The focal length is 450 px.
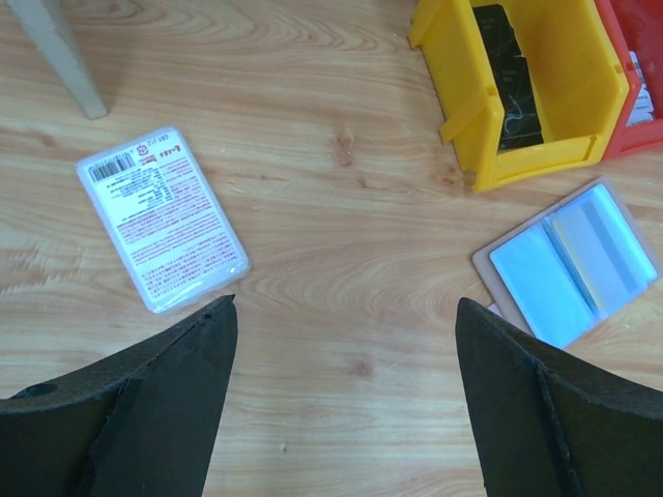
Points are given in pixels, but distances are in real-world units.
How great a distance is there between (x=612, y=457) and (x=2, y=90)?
15.47 inches

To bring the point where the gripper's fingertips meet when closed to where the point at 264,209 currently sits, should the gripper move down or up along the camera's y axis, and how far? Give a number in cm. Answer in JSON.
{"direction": "up", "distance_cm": 4.7}

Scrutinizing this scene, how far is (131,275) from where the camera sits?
0.926ft

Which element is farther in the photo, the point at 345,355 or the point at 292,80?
the point at 292,80

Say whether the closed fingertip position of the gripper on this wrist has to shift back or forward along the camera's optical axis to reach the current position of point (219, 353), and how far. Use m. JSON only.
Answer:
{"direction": "back", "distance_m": 0.022}

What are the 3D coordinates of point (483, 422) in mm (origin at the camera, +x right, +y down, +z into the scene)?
(41, 47, 117)

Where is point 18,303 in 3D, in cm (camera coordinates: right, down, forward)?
(-20.0, 3.6, 29.1)

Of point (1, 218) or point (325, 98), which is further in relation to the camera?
point (325, 98)

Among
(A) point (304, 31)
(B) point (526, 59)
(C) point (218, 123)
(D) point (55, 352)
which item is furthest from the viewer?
(B) point (526, 59)

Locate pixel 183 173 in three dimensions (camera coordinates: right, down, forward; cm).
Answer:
(-9.7, -4.9, 29.8)

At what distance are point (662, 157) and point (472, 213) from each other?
0.215 meters

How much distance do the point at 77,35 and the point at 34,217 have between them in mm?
138

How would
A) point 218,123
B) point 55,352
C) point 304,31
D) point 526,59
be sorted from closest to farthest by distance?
point 55,352
point 218,123
point 304,31
point 526,59

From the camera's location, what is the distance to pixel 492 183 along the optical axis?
13.22 inches

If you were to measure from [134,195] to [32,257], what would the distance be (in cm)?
8.1

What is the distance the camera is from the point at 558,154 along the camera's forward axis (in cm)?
34.4

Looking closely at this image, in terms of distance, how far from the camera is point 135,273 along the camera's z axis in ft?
0.923

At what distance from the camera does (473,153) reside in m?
0.338

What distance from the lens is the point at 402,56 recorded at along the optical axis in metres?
0.380

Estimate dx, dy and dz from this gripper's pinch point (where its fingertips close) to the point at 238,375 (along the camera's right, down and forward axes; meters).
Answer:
(-0.068, 0.068, 0.158)

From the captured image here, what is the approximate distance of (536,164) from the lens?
0.341 metres

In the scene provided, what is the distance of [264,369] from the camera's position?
0.311 meters

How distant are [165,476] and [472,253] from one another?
307 mm

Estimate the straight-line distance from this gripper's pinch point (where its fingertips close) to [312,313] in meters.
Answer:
0.178

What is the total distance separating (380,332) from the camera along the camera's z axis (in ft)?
1.084

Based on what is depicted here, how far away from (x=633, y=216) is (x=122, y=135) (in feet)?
1.418

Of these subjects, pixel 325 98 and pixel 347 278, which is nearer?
pixel 347 278
